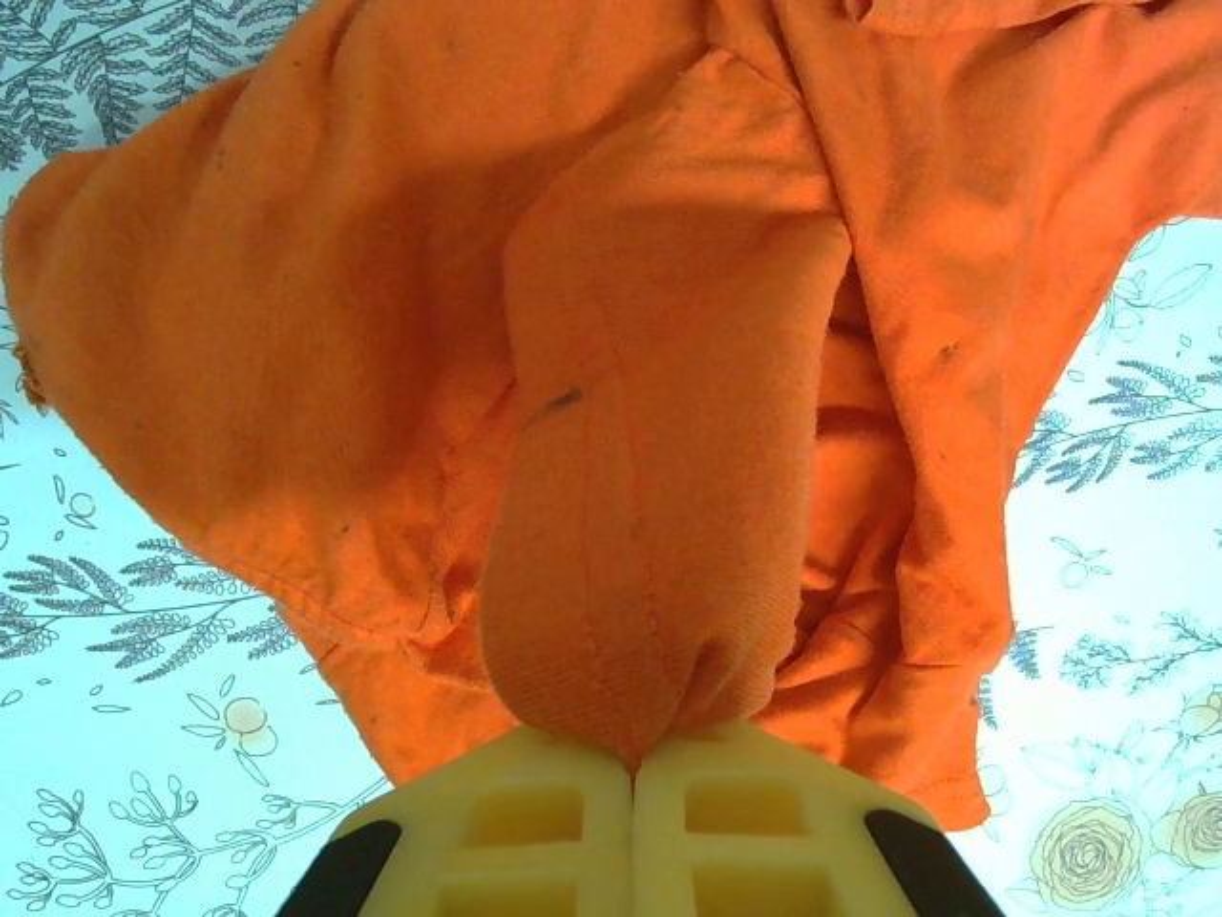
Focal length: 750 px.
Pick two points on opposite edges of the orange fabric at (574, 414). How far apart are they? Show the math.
Physical span ≈ 23.2 cm
Edge pixels: (62, 414), (1035, 414)
Span in the image = 1035 - 62 = 973 px
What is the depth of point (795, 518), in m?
0.101
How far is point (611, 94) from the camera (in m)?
0.170
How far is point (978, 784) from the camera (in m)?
0.206
